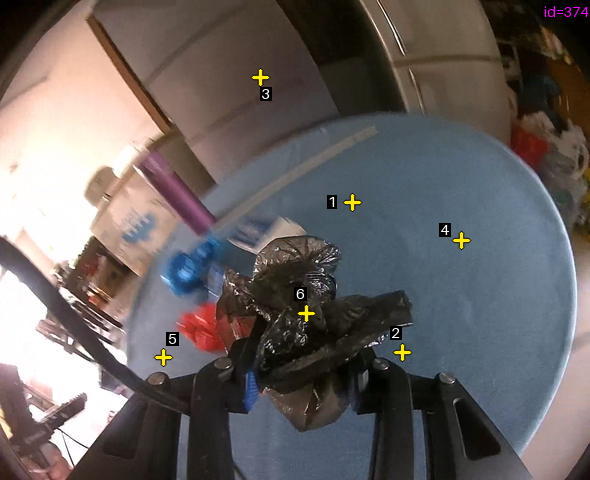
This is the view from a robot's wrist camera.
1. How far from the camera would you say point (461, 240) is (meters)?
It's 0.212 m away.
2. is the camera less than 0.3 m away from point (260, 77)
no
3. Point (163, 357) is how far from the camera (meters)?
Close to 0.304 m.
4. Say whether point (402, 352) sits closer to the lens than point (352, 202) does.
yes
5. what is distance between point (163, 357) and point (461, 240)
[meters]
Somewhere around 0.461 m.
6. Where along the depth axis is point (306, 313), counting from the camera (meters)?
The depth is 0.102 m.
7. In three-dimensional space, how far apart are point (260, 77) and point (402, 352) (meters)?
About 0.832 m, straight-line.
